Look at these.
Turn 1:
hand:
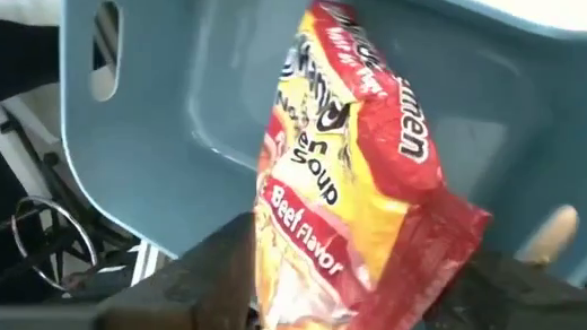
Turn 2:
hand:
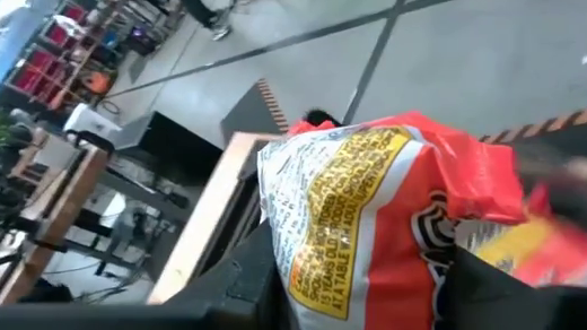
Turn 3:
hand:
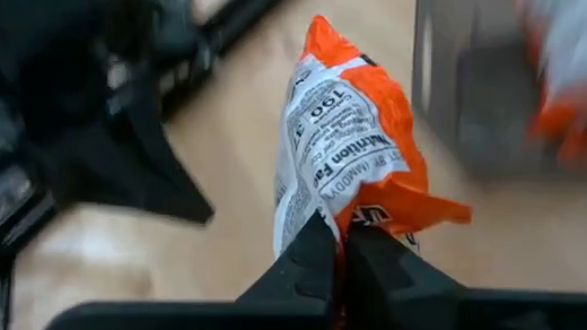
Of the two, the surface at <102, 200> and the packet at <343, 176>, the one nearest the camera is the packet at <343, 176>.
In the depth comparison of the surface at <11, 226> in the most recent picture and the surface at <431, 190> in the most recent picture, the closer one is the surface at <431, 190> in the most recent picture.
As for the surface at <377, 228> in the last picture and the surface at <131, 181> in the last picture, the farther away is the surface at <131, 181> in the last picture.
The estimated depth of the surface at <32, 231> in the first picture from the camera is 1487 mm.
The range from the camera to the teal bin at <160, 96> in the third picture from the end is 209 mm.
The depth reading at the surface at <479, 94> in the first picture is 167 mm.
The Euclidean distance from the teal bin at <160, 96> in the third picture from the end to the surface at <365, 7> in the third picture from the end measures 121 mm.
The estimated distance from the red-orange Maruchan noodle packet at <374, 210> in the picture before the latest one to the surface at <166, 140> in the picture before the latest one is 2141 mm.
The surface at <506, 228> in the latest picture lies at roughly 210 mm from the camera.
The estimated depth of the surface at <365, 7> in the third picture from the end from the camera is 171 mm.
